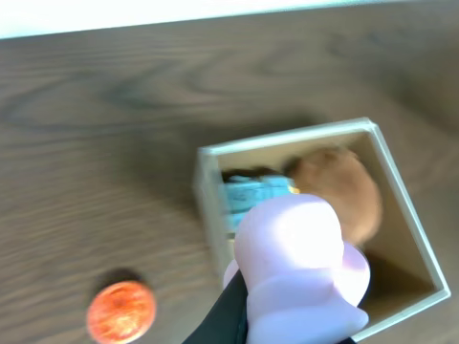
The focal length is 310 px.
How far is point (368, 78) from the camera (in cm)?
50.9
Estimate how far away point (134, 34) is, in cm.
41.3
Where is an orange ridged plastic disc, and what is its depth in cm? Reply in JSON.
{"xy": [122, 307], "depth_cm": 27.8}
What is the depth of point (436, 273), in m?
0.288
